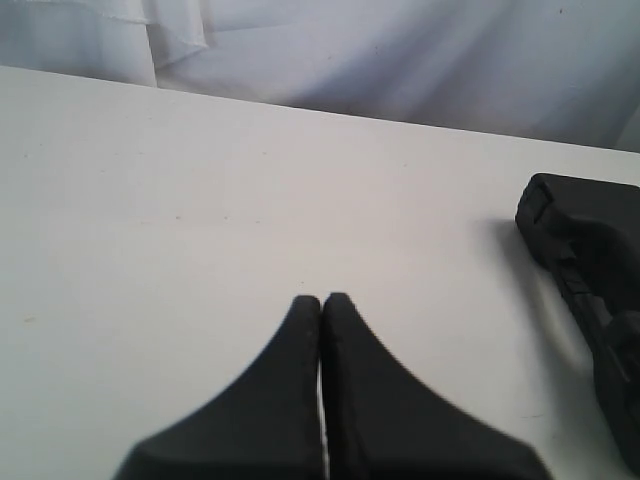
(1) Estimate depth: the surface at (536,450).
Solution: Approximately 29.4 centimeters.
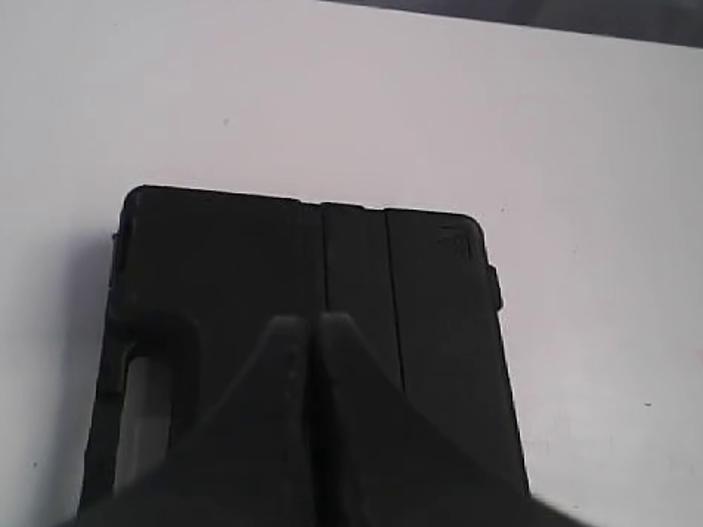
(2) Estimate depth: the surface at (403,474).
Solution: Approximately 7.3 centimeters.
